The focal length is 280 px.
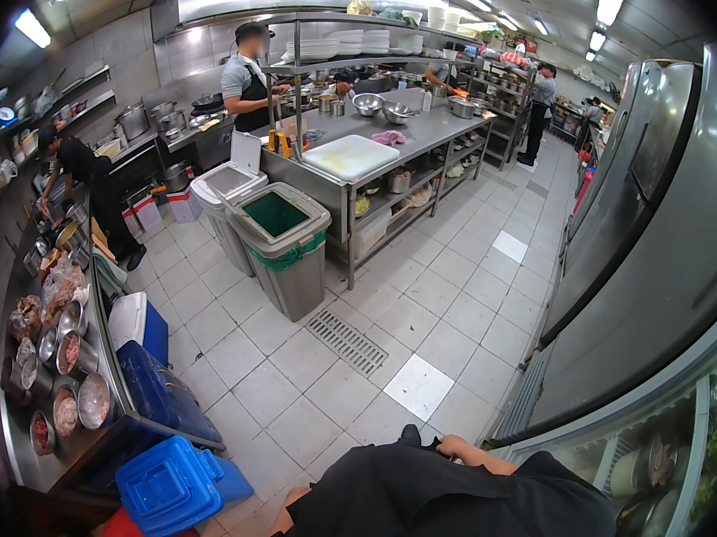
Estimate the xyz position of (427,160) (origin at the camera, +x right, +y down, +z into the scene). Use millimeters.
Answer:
(627, -985, 2325)

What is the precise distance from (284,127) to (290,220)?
0.574 m

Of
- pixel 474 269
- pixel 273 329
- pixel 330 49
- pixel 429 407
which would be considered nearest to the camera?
pixel 330 49

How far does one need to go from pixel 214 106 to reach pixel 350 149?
257.4 cm

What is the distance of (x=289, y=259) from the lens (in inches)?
49.58

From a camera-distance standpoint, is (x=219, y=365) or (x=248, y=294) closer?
(x=219, y=365)

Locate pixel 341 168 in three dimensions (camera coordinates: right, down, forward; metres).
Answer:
(-0.082, -0.473, 1.235)

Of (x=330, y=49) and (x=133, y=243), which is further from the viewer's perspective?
(x=133, y=243)

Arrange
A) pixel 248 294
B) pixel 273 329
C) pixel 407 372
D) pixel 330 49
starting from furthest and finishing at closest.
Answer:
pixel 248 294
pixel 273 329
pixel 407 372
pixel 330 49

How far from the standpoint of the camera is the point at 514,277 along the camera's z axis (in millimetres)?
2119

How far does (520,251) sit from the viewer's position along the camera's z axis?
2320mm

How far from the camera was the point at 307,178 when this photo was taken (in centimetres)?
139.7

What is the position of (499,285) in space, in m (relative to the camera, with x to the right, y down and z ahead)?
(1.149, 0.140, 2.045)

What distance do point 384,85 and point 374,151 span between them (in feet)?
12.623

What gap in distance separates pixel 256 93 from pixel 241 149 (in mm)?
581

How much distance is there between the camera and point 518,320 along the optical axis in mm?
1804

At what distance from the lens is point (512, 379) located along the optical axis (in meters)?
1.493

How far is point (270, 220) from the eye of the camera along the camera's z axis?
1587 millimetres

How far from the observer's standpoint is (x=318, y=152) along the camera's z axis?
136.7 centimetres

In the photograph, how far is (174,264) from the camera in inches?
86.23

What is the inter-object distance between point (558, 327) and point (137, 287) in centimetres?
309.6

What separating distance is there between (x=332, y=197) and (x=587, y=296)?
1.384 meters

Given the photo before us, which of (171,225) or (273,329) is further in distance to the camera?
(171,225)
